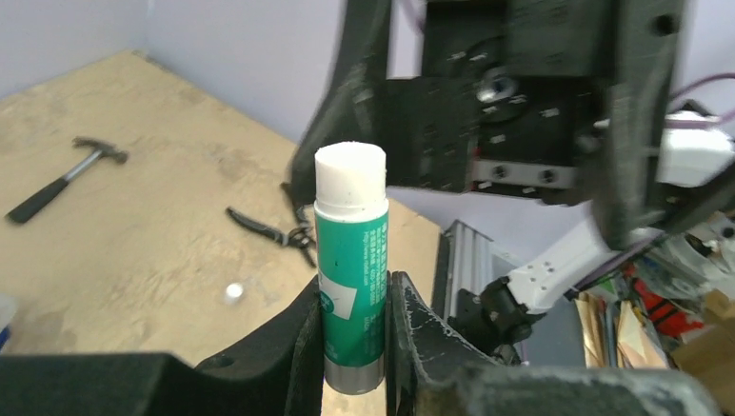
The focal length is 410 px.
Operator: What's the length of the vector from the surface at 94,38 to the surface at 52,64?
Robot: Roughly 87 mm.
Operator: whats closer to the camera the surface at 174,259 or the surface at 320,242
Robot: The surface at 320,242.
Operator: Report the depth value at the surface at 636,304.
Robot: Roughly 968 mm.
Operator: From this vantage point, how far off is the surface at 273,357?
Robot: Roughly 77 mm.
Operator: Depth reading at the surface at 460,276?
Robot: Roughly 787 mm.
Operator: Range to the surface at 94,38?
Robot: Roughly 699 mm.
